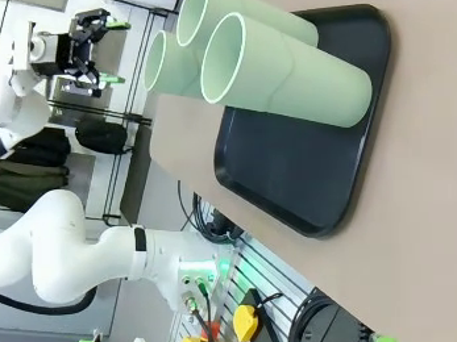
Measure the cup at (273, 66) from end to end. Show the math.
Real size ≈ 17.2 cm
Edges: (205, 54), (371, 85)
Size in pixels = √((371 − 205)² + (85 − 54)²) = 169 px
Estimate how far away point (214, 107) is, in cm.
82.4
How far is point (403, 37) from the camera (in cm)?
43.0
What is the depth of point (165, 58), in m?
0.575
